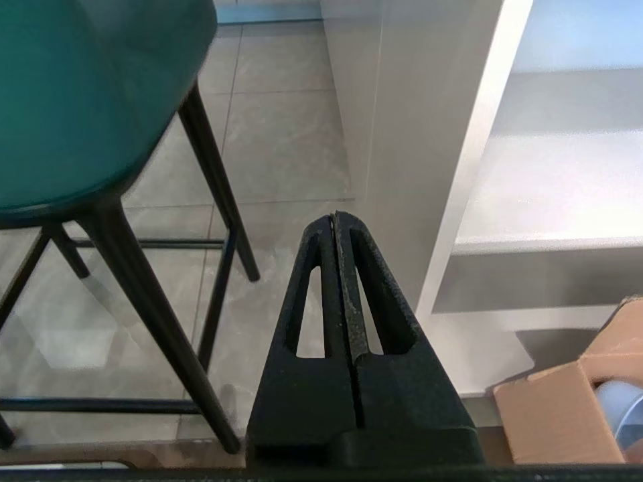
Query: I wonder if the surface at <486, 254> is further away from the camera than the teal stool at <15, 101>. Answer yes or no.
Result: yes
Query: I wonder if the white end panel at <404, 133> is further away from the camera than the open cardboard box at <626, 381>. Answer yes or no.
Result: no
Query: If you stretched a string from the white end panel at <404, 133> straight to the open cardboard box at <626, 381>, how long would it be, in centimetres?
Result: 50.5
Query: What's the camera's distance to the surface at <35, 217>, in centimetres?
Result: 33.8
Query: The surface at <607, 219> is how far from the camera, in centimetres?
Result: 43.7
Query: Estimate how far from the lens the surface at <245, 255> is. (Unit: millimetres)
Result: 895
